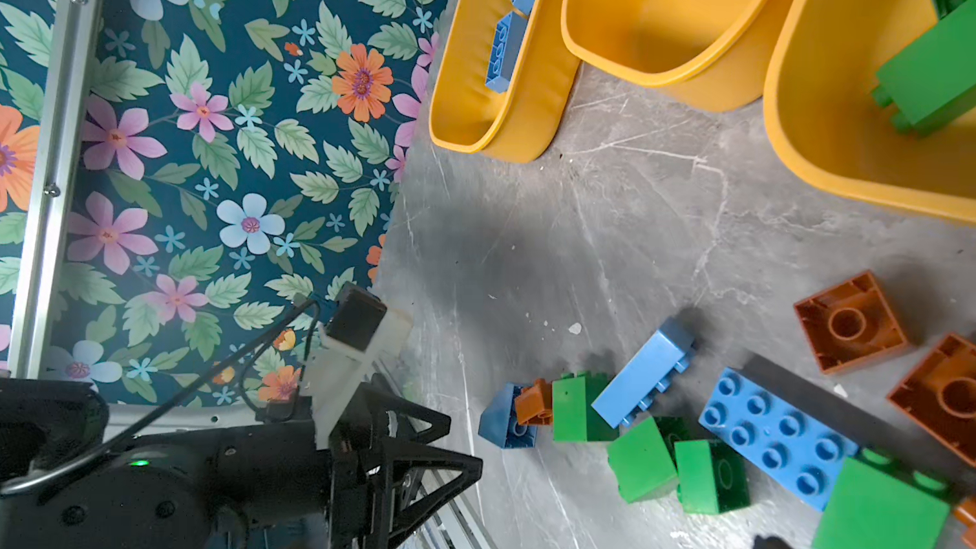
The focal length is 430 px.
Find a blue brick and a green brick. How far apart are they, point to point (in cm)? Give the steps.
Blue brick: at (777, 436), depth ~ 19.8 cm
Green brick: at (712, 490), depth ~ 20.5 cm
Difference in the image plane ~ 3.7 cm
Depth difference = 20.5 - 19.8 = 0.7 cm
Distance = sqrt(difference in the image plane**2 + depth difference**2) = sqrt(3.7**2 + 0.7**2) = 3.8 cm
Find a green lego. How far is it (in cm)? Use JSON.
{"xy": [975, 53], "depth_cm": 16.7}
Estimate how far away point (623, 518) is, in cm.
27.8
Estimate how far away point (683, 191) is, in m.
0.280
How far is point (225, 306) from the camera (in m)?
0.696
